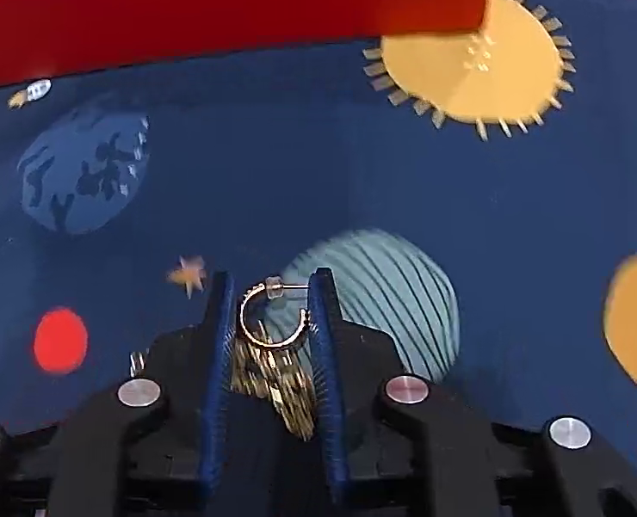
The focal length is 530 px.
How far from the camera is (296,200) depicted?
0.152 meters

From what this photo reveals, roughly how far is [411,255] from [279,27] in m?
0.088

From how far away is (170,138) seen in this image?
166 millimetres

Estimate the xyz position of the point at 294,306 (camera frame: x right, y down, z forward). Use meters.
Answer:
(-0.006, 0.013, 0.141)

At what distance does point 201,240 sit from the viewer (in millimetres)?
152

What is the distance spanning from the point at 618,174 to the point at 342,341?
100mm

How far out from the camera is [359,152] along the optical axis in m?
0.155

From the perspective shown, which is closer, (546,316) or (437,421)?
(437,421)

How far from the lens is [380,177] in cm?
15.1

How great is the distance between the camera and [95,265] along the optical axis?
0.501ft

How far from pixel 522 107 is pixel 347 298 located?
0.080 meters

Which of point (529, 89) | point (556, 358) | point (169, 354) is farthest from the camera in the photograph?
point (529, 89)

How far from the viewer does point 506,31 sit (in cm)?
16.5

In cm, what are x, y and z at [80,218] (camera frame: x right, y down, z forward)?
(-7.5, -1.1, 15.6)

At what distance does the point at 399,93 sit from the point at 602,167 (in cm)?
6.8

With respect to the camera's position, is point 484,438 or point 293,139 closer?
point 484,438

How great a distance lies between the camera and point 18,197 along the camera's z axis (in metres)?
0.164

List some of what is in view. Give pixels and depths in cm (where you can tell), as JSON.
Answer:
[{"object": "gold hoop earring", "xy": [271, 322]}, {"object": "bedsheet", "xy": [271, 167], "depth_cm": 15.7}]
